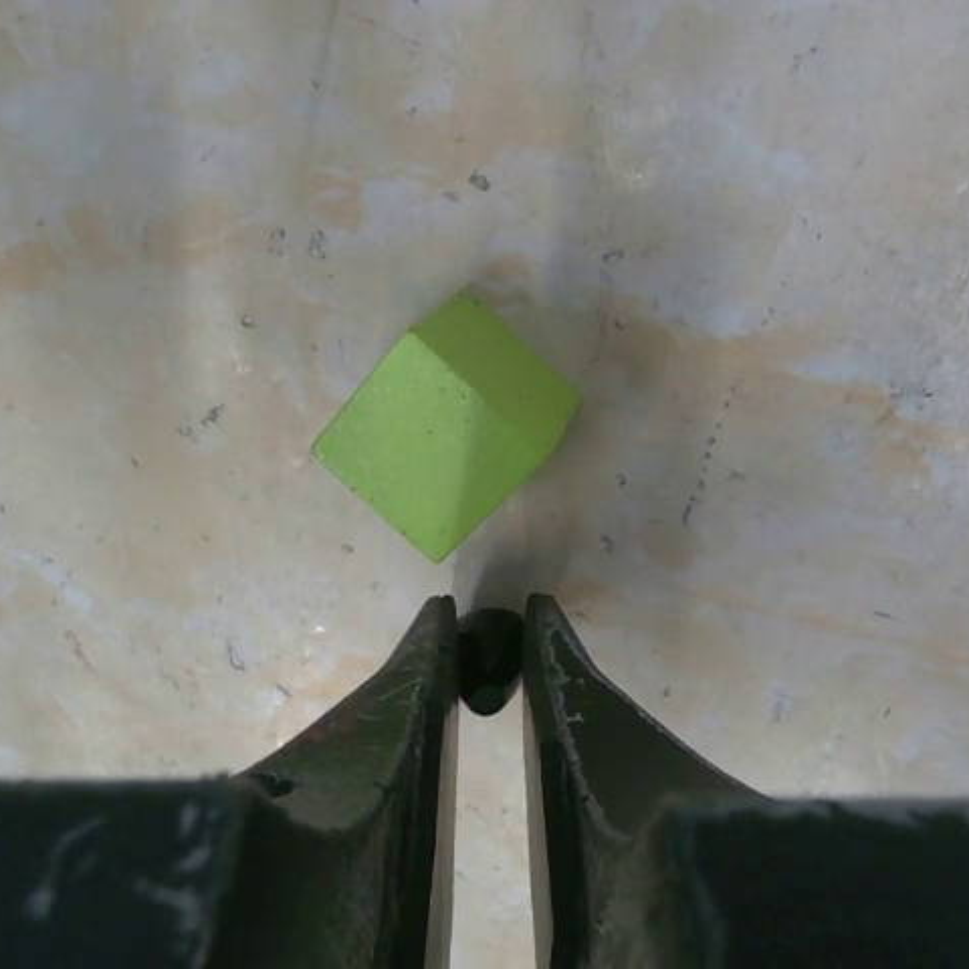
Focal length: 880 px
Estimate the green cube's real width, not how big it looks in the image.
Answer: 1.3 inches.
